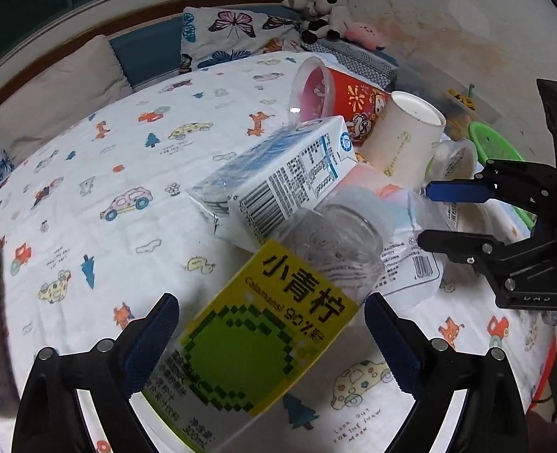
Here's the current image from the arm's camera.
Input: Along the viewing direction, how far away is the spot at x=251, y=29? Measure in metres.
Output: 0.799 metres
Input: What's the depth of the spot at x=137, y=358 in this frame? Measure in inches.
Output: 2.5 inches
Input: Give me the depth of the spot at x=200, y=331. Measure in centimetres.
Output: 9.2 centimetres
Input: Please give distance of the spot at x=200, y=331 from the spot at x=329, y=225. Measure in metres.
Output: 0.082 metres
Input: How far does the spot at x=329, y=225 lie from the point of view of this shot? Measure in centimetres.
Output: 12.5 centimetres
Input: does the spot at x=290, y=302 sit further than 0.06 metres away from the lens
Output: Yes
